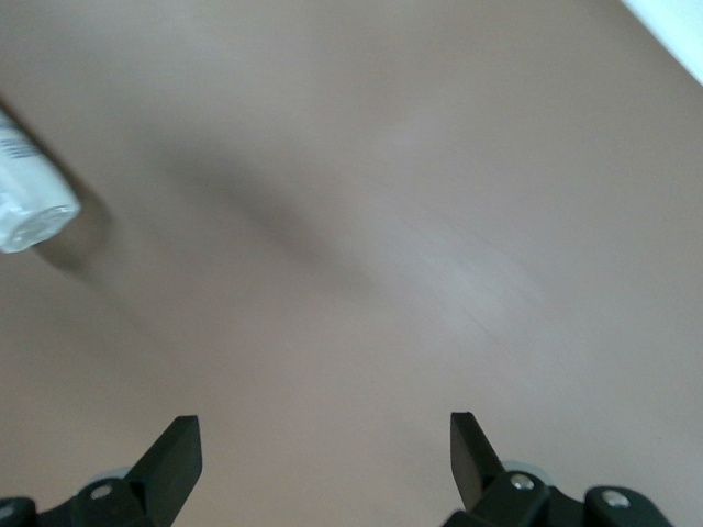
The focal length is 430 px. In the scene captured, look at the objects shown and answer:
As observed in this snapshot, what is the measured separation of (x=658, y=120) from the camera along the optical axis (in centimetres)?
36.4

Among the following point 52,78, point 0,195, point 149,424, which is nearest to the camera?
point 0,195

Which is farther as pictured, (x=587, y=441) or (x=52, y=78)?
(x=587, y=441)

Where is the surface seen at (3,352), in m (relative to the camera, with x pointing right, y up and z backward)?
(-0.326, -0.082, -0.392)

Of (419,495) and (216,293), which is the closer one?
(216,293)

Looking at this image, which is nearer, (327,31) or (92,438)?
(327,31)

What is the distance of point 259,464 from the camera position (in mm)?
406

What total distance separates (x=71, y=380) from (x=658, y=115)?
1.902ft

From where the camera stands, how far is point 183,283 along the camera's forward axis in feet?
1.258

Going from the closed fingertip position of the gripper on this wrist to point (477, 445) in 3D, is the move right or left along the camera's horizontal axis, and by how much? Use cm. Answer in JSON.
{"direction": "right", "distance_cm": 4.7}

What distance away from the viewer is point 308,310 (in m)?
0.387

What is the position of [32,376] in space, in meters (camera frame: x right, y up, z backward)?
(-0.301, -0.104, -0.394)

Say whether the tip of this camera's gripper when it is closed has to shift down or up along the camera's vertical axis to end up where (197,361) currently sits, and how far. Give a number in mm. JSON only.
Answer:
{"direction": "down", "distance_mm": 30}

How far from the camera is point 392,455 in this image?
0.404 m

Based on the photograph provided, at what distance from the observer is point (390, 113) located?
0.364 metres

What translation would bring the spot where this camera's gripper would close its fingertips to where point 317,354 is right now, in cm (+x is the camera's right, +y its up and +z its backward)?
(-2.2, -2.2, -22.8)

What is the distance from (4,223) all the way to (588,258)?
19.03 inches

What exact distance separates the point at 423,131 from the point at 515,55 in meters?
0.100

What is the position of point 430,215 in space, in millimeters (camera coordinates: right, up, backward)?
(67, 44, -376)

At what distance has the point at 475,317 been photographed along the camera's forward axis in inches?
15.25

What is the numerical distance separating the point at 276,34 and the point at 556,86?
0.795 ft

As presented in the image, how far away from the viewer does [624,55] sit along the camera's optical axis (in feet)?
1.172

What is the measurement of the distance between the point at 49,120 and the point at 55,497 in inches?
14.01

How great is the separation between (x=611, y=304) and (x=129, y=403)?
1.501ft

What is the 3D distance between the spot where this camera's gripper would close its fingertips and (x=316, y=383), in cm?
23.8

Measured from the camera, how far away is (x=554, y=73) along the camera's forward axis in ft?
1.179

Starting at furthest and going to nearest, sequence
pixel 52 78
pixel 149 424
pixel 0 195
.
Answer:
1. pixel 149 424
2. pixel 52 78
3. pixel 0 195
